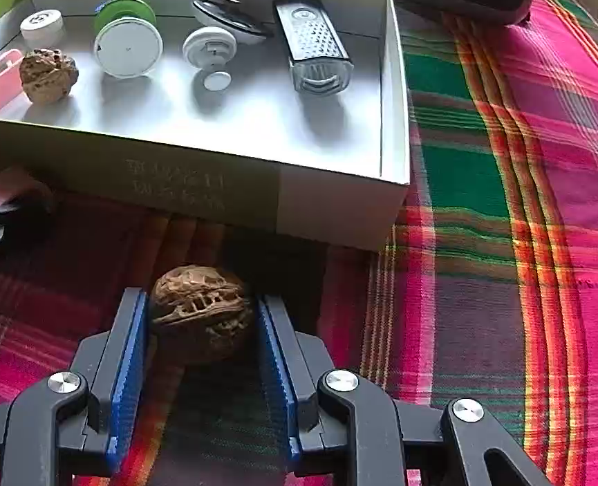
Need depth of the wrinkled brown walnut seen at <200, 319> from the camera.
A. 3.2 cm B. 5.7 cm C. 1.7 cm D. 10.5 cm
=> D
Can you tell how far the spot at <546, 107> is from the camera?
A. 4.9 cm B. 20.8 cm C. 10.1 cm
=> B
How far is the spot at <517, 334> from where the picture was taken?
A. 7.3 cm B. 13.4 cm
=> B
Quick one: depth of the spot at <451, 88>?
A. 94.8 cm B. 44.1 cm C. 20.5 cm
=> C
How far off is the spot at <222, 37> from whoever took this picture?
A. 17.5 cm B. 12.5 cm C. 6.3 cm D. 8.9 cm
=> A
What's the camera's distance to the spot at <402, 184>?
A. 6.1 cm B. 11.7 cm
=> B
